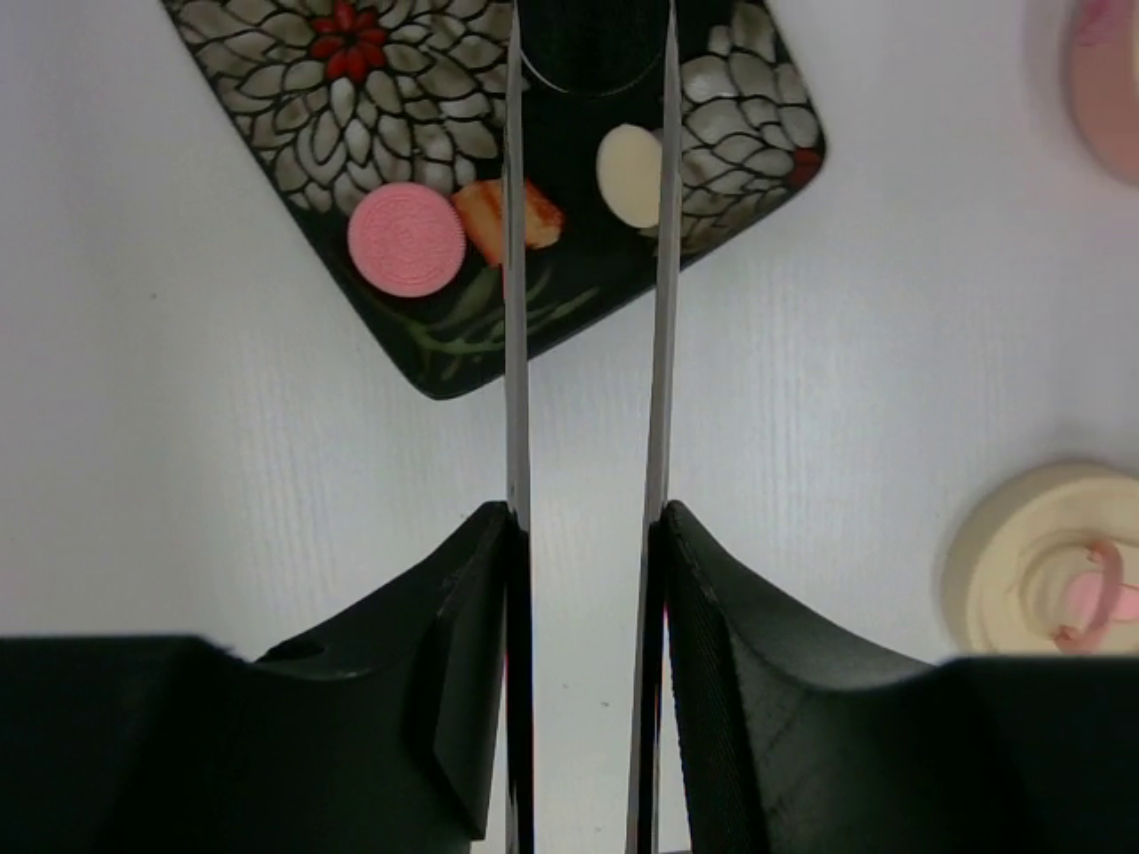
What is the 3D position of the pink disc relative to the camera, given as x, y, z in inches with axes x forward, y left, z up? 10.6, 2.6, 3.0
